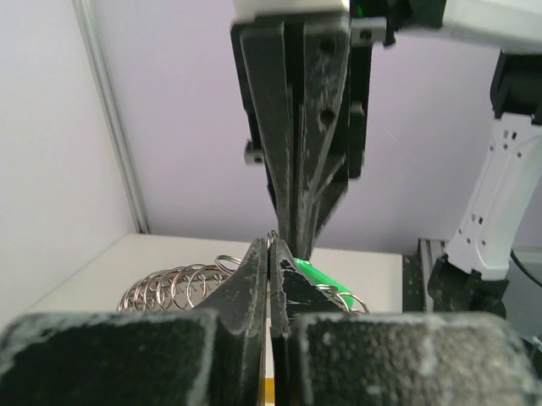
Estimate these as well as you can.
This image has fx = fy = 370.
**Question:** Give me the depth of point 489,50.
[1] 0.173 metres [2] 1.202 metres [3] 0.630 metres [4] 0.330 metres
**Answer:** 3

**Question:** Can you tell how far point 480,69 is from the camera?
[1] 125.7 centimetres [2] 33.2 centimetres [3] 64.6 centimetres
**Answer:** 3

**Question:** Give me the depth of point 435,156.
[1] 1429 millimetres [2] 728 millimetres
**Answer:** 2

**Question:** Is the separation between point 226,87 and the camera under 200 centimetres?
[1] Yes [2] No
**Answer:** 1

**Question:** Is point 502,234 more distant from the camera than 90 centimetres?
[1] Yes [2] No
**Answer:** 2

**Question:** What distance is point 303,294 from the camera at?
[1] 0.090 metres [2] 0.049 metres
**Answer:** 1

